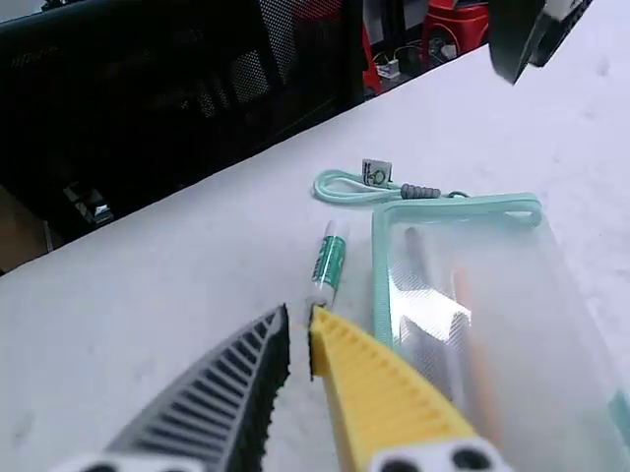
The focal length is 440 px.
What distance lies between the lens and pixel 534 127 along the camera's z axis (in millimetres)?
438

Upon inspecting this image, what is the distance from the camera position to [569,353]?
0.264 m

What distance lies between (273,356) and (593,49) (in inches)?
23.17

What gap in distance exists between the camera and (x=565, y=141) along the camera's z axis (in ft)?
1.350

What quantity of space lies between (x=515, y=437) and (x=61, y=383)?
1.069ft

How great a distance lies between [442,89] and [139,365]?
44.7 centimetres

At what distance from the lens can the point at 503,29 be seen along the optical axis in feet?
0.650

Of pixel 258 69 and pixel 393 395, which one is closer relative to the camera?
pixel 393 395

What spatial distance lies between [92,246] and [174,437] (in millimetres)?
450

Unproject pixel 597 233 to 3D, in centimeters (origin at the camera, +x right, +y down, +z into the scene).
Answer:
(20.5, -0.2, 32.5)

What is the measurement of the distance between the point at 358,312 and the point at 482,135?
0.244m

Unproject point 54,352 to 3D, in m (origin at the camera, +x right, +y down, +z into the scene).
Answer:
(-0.220, 0.098, 0.376)

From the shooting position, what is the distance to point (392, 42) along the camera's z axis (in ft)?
6.679

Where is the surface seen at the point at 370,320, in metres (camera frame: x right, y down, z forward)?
(0.040, 0.060, 0.320)

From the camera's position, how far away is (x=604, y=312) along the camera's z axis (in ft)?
0.912

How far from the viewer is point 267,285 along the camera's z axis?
373 mm

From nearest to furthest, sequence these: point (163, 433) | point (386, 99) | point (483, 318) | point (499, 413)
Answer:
point (163, 433), point (499, 413), point (483, 318), point (386, 99)

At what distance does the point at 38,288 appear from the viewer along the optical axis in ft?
1.462

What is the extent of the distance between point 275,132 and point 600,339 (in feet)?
1.718

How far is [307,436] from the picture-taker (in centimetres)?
26.8

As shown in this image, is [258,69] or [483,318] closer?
[483,318]

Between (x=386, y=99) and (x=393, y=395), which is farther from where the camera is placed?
(x=386, y=99)

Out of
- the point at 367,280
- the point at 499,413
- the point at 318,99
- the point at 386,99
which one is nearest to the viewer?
the point at 499,413
